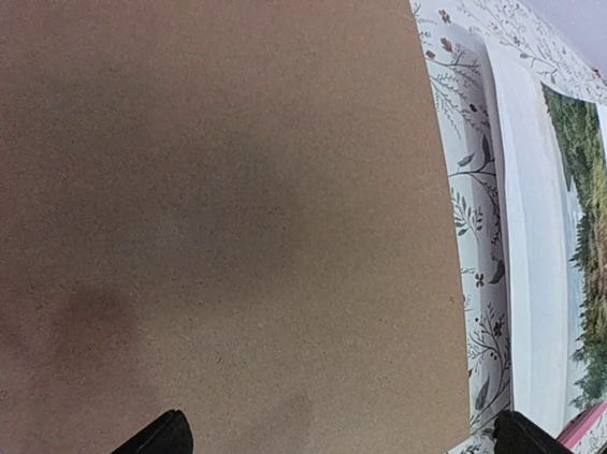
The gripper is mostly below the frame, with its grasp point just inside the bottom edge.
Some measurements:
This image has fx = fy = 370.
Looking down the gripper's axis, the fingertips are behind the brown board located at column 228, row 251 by 4 in.
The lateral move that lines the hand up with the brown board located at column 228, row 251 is 2 in to the left.
